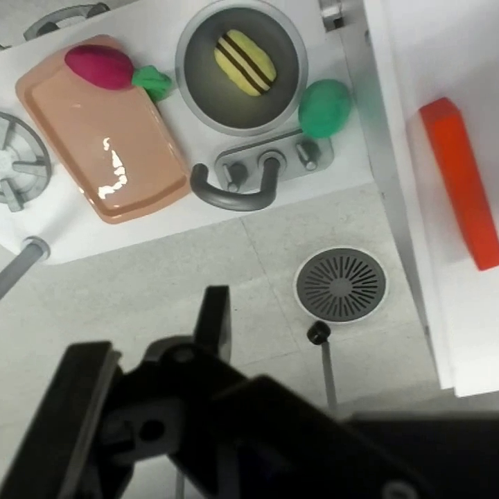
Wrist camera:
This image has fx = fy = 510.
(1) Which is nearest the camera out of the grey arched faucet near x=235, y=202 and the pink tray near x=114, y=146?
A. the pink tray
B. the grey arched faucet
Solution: B
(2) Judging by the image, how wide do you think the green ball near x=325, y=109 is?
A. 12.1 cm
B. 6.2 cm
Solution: B
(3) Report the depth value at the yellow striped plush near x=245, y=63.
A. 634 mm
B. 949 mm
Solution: A
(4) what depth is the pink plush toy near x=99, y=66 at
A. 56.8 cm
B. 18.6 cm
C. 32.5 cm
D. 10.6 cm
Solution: A
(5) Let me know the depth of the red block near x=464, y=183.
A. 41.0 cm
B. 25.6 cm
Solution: B
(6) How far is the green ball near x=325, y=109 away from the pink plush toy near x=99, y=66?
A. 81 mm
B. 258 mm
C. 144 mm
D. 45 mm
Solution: B
